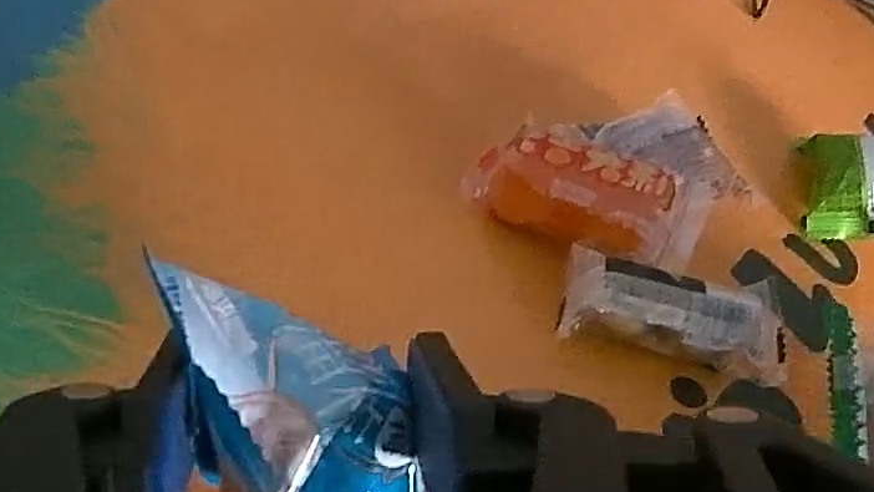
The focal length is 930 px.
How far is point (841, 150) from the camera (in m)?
0.304
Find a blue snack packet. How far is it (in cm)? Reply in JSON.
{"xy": [294, 416], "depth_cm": 12.7}
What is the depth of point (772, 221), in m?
0.299
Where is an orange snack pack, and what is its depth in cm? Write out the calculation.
Pixel: (570, 191)
Endpoints: (560, 240), (590, 140)
Size in pixels = sqrt((590 - 560)^2 + (240 - 140)^2) = 104 px
Actual size ≈ 3.0 cm
Distance = focal length * actual size / size in pixels = 930 * 3.0 / 104 = 26.8 cm
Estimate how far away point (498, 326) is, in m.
0.238
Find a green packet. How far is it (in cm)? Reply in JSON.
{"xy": [862, 196], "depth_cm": 28.8}
